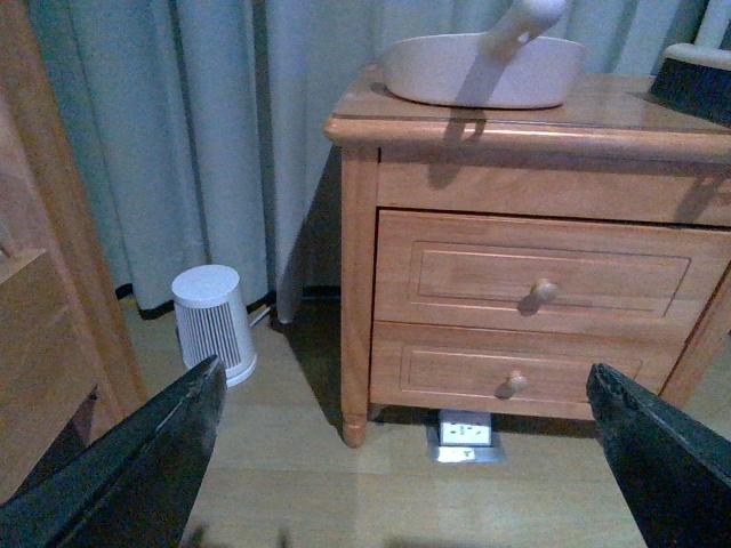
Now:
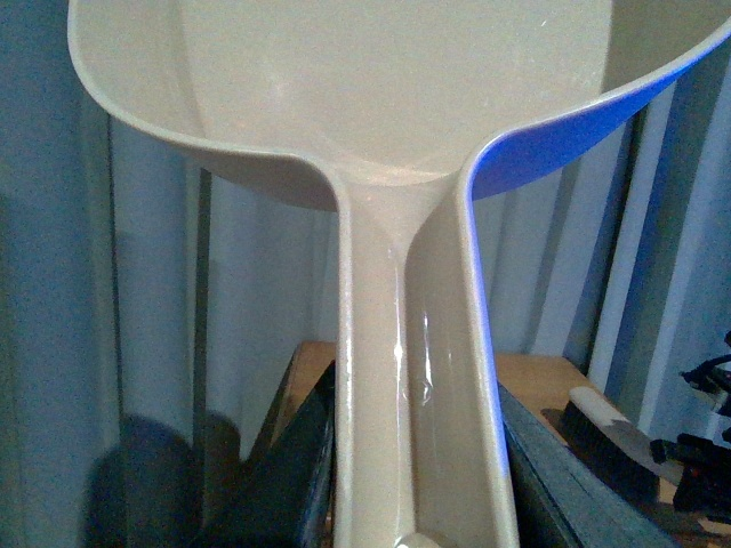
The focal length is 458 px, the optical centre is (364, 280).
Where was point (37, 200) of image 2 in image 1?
out of view
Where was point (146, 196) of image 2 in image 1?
out of view
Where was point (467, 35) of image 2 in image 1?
out of view
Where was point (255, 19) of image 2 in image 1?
out of view
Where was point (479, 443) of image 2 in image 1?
moved
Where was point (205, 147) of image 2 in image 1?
out of view
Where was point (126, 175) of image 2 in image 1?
out of view
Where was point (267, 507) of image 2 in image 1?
on the gripper
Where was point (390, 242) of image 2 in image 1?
out of view
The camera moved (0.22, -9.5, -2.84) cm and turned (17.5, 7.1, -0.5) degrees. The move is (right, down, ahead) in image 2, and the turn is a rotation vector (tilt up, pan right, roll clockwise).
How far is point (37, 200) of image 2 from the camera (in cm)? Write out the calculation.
In image 1: out of view, so can't triangulate
Depth ≈ 56.8 cm
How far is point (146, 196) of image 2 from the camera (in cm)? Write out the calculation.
In image 1: out of view, so can't triangulate
Depth ≈ 62.4 cm
